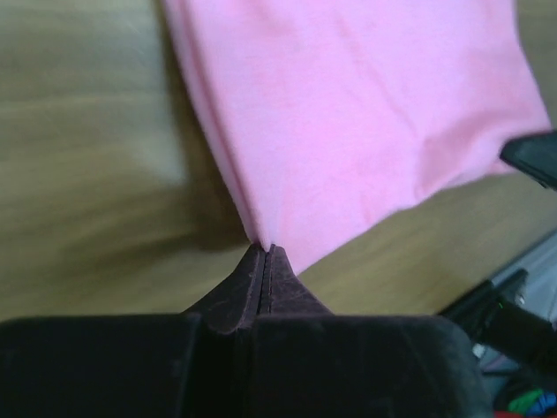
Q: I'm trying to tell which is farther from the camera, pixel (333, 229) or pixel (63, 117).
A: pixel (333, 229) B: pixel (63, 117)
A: A
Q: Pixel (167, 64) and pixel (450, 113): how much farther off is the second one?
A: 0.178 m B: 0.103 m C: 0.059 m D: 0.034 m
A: B
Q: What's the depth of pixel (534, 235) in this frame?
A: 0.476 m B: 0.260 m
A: A
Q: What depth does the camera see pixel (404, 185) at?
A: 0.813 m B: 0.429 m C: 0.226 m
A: C
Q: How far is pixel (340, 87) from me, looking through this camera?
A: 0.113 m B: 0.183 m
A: B
